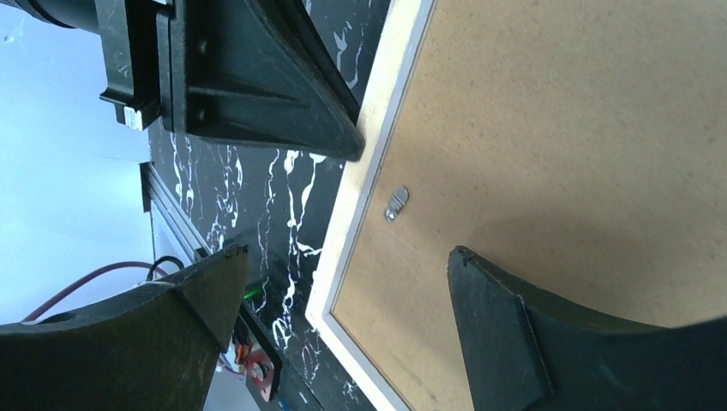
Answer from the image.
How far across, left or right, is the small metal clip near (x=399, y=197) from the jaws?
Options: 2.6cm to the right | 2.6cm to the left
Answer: 2.6cm to the right
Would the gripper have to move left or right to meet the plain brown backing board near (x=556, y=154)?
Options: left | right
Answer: right
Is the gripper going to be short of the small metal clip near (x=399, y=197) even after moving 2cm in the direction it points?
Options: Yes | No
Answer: Yes
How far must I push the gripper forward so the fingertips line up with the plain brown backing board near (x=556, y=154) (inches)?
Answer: 0.4in.
